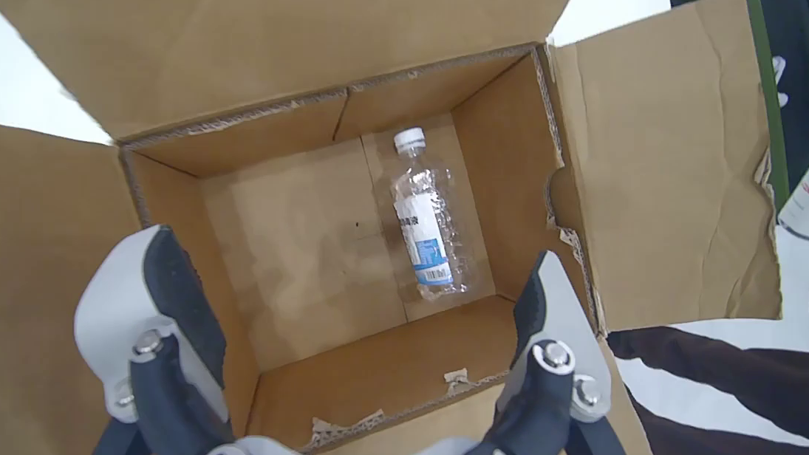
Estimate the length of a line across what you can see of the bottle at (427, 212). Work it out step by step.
Physical size: about 17.2 cm
Opposite edges: (411, 129), (443, 295)
Size in pixels = sqrt((443 - 411)^2 + (295 - 129)^2) = 169 px
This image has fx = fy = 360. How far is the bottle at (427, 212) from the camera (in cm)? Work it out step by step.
Distance from the camera = focal length * physical size / size in pixels = 360 * 17.2 / 169 = 36.6 cm
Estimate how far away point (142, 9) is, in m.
0.154
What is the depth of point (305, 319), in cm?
39.2
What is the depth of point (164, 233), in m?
0.115
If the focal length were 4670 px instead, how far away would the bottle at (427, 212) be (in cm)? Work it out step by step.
Distance from the camera = focal length * physical size / size in pixels = 4670 * 17.2 / 169 = 475.3 cm
